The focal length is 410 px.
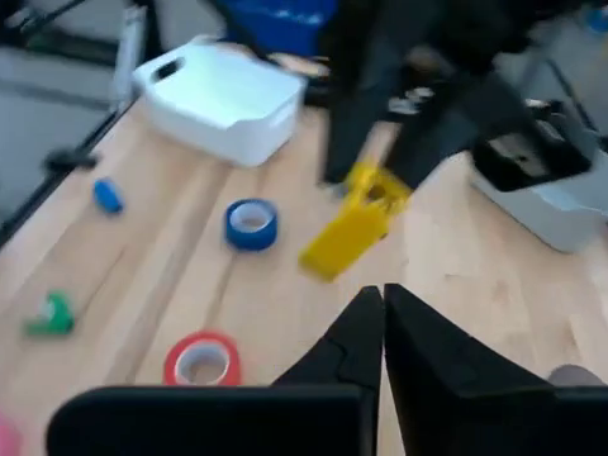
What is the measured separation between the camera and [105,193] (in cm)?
48.0

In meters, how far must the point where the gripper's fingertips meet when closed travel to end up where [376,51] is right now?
0.092

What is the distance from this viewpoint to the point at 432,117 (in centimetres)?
16.4

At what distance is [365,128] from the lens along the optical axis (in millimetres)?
146

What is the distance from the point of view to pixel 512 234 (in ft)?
1.694

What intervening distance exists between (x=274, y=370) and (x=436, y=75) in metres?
0.288

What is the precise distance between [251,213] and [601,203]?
0.477 m

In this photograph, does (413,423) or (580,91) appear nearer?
(413,423)

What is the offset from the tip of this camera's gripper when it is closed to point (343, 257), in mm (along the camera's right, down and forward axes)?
(-7, -10, 24)

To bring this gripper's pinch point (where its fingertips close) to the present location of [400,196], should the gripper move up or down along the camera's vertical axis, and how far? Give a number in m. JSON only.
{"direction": "up", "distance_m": 0.030}

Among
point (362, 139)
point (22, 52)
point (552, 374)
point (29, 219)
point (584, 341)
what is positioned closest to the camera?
point (362, 139)

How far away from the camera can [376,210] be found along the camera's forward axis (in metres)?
0.128

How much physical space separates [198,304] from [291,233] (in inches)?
5.35

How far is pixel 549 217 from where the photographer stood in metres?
0.486

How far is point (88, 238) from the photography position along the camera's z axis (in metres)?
0.460

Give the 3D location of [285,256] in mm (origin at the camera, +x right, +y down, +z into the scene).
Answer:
(-20, 32, 463)

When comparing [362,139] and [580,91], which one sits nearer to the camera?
[362,139]

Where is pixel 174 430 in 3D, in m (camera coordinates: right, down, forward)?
(-0.011, 0.018, 0.037)

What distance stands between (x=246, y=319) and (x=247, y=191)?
7.30 inches

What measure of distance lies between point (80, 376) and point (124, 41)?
48.1cm

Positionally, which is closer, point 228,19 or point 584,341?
point 584,341

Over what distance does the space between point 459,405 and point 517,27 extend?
6.63 inches

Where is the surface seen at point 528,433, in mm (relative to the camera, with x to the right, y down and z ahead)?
(21, 19, 36)

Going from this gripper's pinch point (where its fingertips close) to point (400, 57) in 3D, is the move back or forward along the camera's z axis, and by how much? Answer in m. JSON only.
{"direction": "forward", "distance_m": 0.042}

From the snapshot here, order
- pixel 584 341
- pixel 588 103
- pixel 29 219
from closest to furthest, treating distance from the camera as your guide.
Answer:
pixel 584 341
pixel 29 219
pixel 588 103

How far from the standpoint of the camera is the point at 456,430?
0.177 ft

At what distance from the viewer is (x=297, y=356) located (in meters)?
0.382
